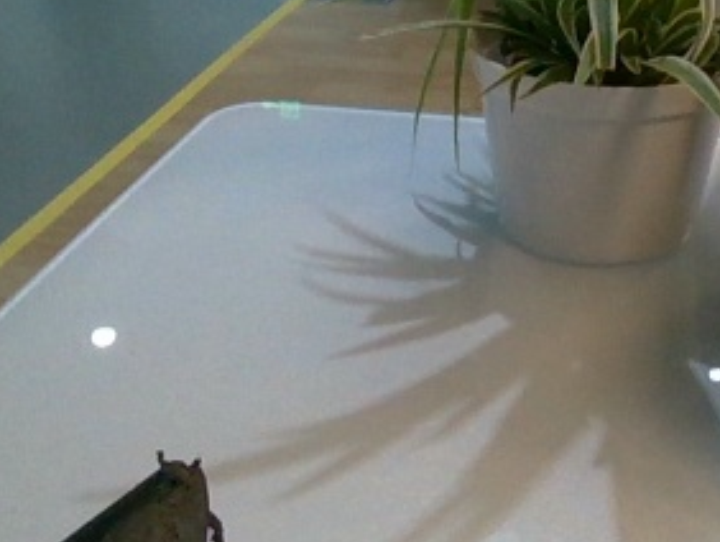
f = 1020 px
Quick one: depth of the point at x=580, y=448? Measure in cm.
approx. 50.2 cm
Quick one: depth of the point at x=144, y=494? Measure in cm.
approx. 9.5 cm
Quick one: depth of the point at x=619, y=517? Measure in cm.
approx. 45.9 cm
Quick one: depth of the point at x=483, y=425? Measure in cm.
approx. 52.5 cm
